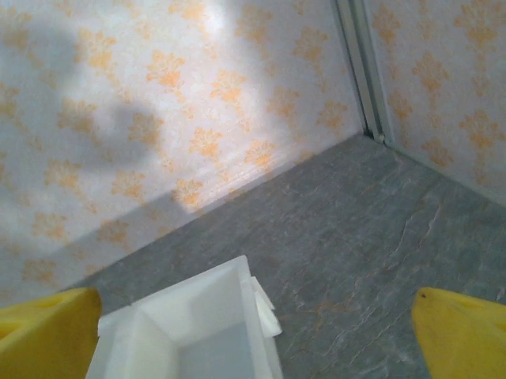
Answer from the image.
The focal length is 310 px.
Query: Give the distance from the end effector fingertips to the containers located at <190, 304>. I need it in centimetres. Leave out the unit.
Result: 22.2
